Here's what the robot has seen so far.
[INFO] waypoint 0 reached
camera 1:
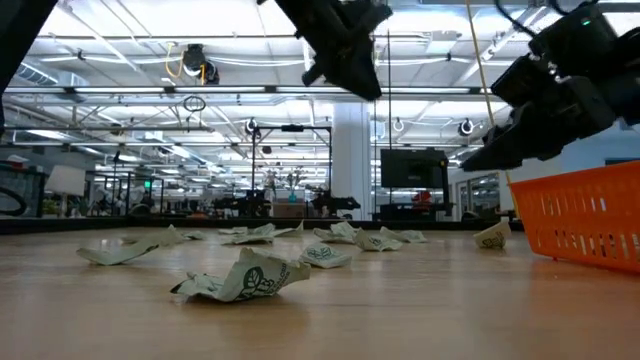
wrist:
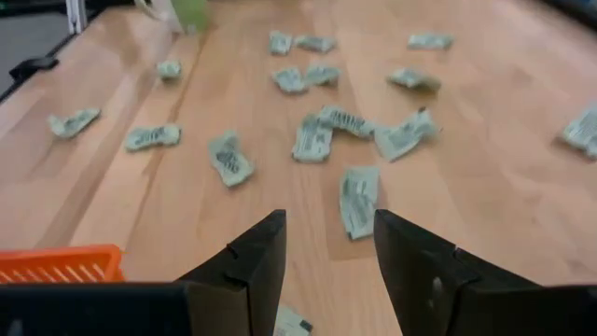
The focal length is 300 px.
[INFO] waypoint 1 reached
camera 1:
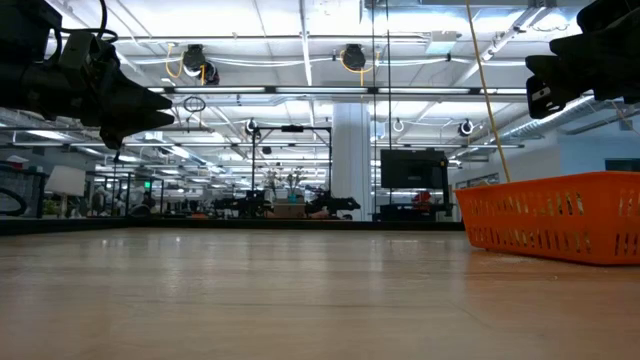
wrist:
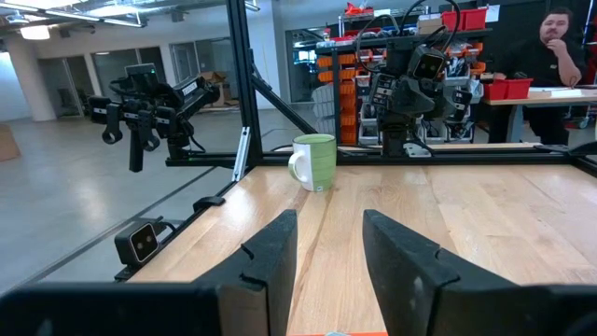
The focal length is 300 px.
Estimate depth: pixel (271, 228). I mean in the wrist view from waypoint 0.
Estimated at 9 cm.
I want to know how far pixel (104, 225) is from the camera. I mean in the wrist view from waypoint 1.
Depth: 240 cm.
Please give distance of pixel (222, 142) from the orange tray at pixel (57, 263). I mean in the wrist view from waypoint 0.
Straight line: 15 cm.
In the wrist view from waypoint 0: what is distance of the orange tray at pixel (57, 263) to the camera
About 15 cm from the camera.
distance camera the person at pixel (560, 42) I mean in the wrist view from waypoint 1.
About 198 cm from the camera.
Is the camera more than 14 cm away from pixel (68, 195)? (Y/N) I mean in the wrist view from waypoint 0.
Y.
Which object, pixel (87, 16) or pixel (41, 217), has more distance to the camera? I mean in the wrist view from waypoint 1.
Pixel (87, 16), by depth.
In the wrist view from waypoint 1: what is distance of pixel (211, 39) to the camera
Roughly 526 cm.
